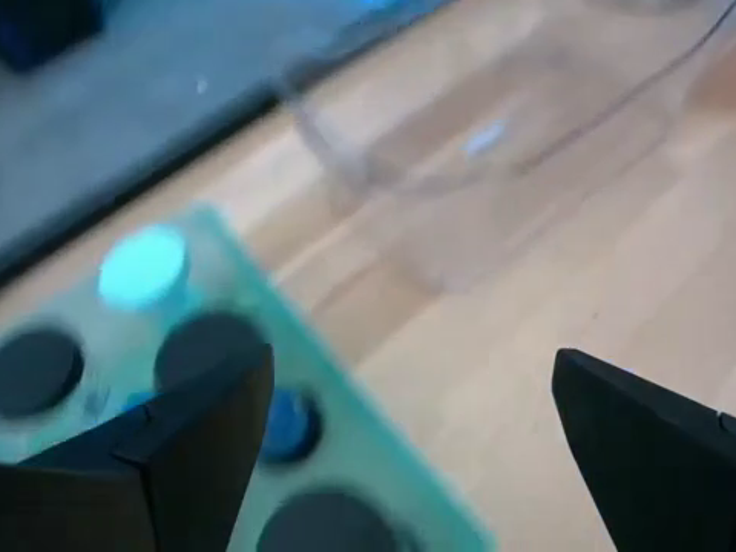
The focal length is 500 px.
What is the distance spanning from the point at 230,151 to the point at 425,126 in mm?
167

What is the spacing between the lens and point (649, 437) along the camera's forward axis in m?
0.074

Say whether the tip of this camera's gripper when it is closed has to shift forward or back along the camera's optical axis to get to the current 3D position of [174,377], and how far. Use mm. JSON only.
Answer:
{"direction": "forward", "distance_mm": 87}

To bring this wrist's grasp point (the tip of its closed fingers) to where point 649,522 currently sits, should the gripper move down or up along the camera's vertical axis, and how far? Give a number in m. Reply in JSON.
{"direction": "down", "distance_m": 0.017}

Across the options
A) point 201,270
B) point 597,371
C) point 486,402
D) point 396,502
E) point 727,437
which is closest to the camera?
point 727,437

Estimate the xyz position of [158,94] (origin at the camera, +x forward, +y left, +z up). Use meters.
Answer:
(2.038, 0.864, 0.750)

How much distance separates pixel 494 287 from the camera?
0.312 meters

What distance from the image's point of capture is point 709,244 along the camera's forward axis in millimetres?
303

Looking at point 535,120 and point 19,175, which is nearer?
point 535,120

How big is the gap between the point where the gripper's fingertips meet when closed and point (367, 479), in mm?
174

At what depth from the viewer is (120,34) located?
7.789 ft

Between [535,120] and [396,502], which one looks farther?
[535,120]

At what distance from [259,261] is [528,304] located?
18.5 cm

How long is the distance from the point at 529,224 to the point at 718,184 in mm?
126

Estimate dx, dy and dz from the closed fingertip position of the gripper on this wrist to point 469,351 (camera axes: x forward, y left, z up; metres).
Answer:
(0.181, -0.050, -0.024)

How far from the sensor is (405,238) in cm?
34.4

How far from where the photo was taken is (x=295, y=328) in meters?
0.319

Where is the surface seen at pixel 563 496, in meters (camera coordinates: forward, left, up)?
(0.241, -0.096, -0.108)

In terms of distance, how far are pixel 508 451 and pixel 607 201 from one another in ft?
0.601

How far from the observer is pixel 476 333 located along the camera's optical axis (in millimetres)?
296

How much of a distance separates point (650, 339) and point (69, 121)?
2349mm

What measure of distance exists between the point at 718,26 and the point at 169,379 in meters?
0.492

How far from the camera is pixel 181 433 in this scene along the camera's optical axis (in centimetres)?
6.7

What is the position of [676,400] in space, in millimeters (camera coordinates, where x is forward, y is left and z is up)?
(78, -49, -20)

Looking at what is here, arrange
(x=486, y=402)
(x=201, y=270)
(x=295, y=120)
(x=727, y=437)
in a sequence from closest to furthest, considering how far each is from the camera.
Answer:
(x=727, y=437), (x=486, y=402), (x=201, y=270), (x=295, y=120)

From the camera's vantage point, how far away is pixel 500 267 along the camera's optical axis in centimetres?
31.9

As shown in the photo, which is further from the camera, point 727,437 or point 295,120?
point 295,120
